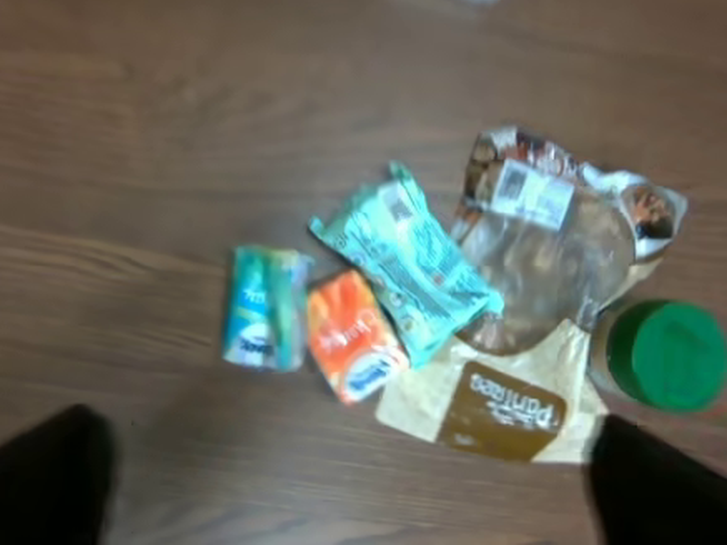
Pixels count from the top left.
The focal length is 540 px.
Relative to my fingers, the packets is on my right.
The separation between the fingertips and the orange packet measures 26 cm.
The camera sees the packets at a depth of 36 cm.
